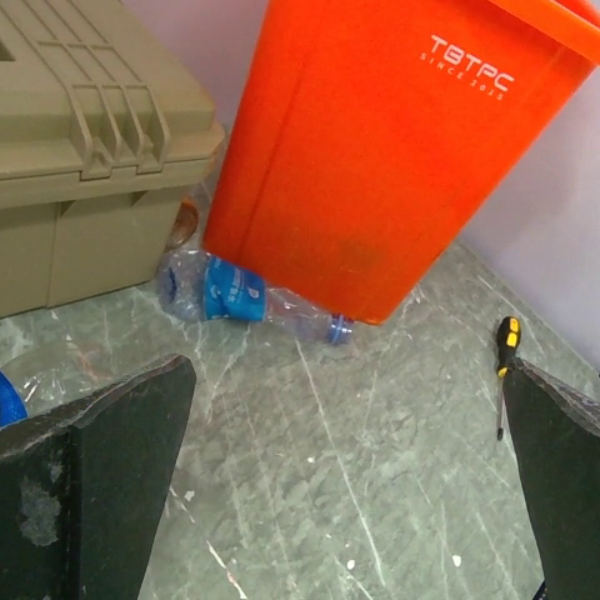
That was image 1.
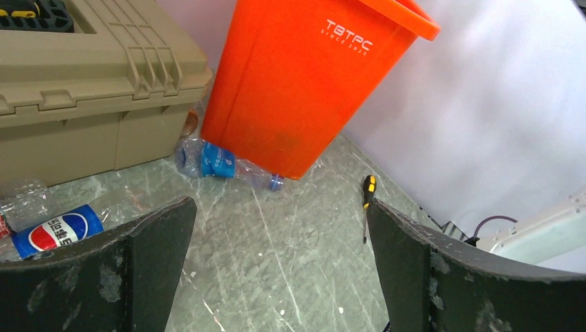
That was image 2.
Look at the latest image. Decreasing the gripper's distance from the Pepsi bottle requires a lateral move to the left.
